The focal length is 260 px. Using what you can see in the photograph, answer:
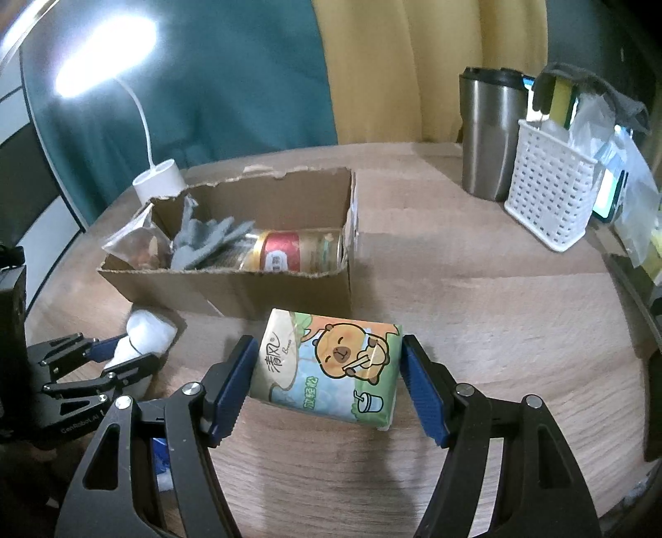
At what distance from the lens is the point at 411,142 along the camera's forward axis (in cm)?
43.4

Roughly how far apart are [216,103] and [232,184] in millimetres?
314

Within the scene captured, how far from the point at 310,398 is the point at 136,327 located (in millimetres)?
175

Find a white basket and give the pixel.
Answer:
[550,195]

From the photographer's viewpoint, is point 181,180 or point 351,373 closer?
point 351,373

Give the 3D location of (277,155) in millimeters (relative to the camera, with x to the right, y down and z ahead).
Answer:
(-102, -228, 463)

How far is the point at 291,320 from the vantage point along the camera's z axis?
117mm

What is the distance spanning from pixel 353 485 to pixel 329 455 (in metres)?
0.026

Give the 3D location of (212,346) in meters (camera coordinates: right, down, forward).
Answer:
(-0.097, 0.063, 0.191)

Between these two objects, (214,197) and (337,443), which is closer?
(337,443)

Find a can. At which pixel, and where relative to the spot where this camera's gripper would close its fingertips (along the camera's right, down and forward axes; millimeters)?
[294, 253], offset (-24, -48, 38)

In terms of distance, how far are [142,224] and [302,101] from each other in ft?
1.155

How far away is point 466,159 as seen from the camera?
26.9 cm

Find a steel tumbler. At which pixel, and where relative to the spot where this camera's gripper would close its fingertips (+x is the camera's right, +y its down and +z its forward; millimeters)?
(492, 133), offset (182, -190, 81)

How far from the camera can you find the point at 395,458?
0.390 feet

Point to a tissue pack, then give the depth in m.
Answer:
[331, 368], 0.101 m

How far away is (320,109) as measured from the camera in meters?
0.407

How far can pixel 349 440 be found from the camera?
0.132 metres

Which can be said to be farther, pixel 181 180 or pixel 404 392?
pixel 181 180

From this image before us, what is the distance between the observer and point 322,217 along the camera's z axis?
9.97 inches

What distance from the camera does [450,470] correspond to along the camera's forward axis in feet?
0.138
